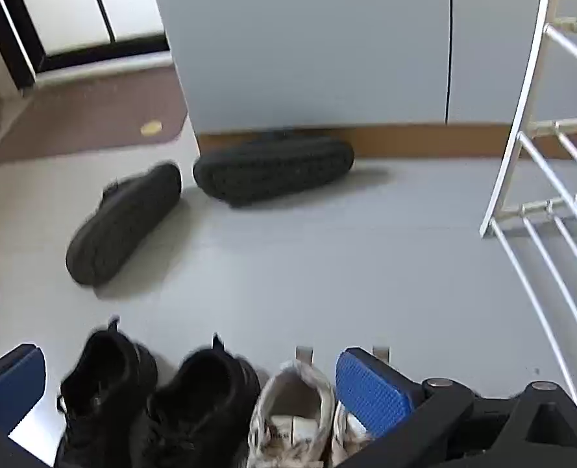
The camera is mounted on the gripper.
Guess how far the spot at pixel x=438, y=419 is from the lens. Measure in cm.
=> Seen from the camera, the spot at pixel x=438, y=419 lies at a depth of 7.9 centimeters.
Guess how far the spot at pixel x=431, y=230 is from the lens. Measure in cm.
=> Seen from the camera, the spot at pixel x=431, y=230 lies at a depth of 82.3 centimeters.
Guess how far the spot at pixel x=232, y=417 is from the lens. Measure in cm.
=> Seen from the camera, the spot at pixel x=232, y=417 lies at a depth of 53.8 centimeters.
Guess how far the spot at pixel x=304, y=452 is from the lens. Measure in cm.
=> Seen from the camera, the spot at pixel x=304, y=452 lies at a depth of 47.5 centimeters.
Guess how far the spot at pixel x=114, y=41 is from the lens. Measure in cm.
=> Seen from the camera, the spot at pixel x=114, y=41 lies at a depth of 133.2 centimeters.
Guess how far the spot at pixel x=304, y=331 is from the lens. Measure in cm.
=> Seen from the camera, the spot at pixel x=304, y=331 lies at a depth of 71.2 centimeters.
